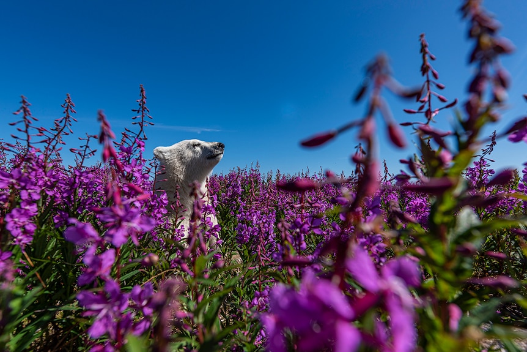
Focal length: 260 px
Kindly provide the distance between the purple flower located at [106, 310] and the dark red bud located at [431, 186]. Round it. 18 cm
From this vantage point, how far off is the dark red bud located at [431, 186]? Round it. 11 cm
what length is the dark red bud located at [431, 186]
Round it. 2 cm
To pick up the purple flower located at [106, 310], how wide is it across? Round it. 3 cm
